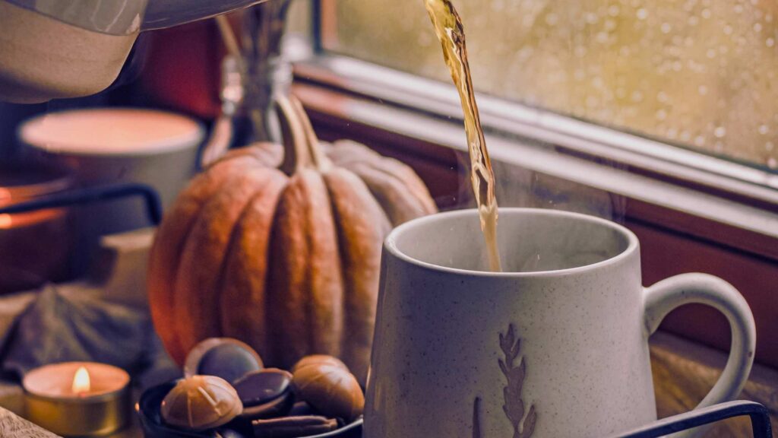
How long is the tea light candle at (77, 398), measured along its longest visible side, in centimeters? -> Approx. 4.0 centimeters
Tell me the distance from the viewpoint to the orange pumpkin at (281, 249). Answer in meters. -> Approx. 0.581 meters
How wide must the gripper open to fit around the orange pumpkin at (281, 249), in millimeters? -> Approx. 121 millimeters
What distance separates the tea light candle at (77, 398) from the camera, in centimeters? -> Approx. 55.2 centimeters
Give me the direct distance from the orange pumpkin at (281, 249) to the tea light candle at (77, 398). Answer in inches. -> Approx. 3.9 inches
